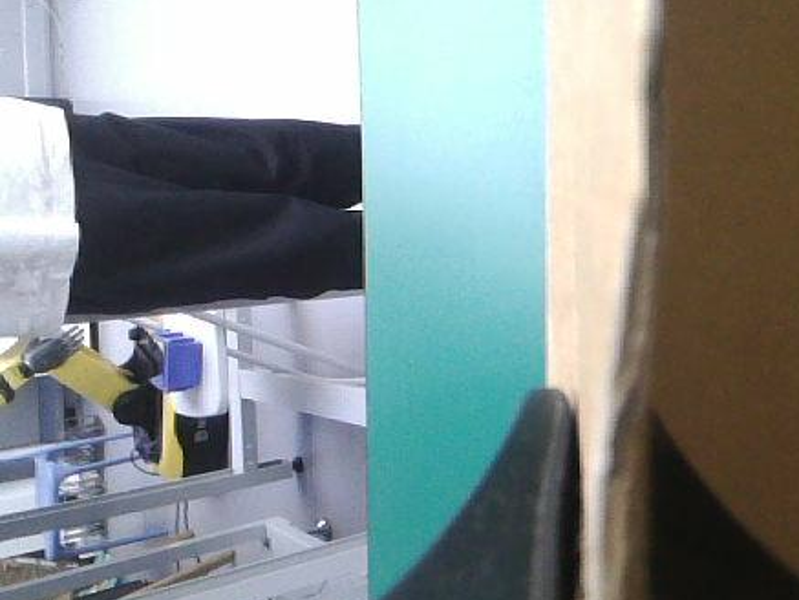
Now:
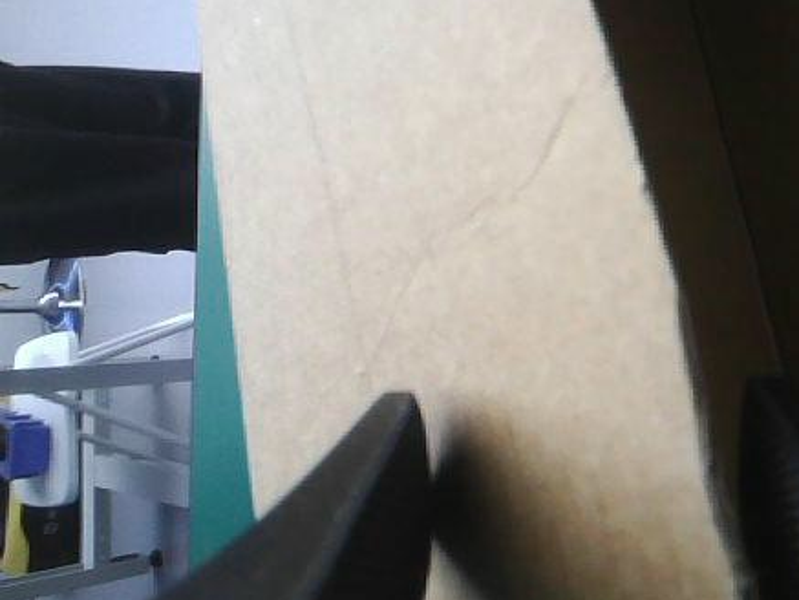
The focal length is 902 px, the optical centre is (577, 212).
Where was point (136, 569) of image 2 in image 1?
[281, 474]
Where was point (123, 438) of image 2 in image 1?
[264, 352]
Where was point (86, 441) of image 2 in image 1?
[231, 356]
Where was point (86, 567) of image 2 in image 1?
[236, 472]
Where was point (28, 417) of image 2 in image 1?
[180, 335]
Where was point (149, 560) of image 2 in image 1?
[292, 466]
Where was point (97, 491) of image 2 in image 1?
[244, 402]
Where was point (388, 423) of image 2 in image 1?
on the gripper
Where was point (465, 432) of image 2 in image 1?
moved
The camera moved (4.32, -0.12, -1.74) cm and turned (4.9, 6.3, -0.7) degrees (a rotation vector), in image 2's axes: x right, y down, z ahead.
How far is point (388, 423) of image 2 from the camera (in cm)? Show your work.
In image 1: it moves with the camera, so can't triangulate
Depth ~ 10.4 cm
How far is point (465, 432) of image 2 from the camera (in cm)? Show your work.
In image 1: it moved, so can't triangulate
Depth ~ 11.7 cm
